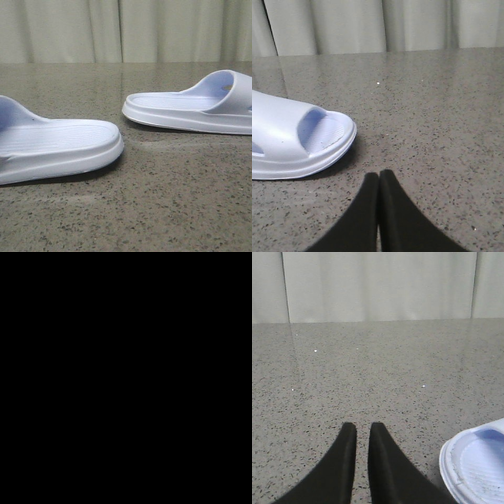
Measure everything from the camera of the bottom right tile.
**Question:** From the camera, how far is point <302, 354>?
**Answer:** In this image, the depth of point <302, 354> is roughly 423 mm.

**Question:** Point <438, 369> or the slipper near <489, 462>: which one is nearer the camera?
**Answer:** For point <438, 369> versus the slipper near <489, 462>, closer to the camera is the slipper near <489, 462>.

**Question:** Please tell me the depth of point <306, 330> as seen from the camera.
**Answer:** The estimated depth of point <306, 330> from the camera is 548 mm.

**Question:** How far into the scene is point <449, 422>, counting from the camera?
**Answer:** Seen from the camera, point <449, 422> lies at a depth of 265 mm.

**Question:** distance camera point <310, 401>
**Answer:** The camera depth at point <310, 401> is 296 mm.

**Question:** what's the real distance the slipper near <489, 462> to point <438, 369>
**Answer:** The direct distance between the slipper near <489, 462> and point <438, 369> works out to 194 mm.

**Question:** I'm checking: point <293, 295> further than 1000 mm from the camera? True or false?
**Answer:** False.

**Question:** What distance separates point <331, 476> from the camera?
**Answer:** As far as I can tell, point <331, 476> is 72 mm from the camera.

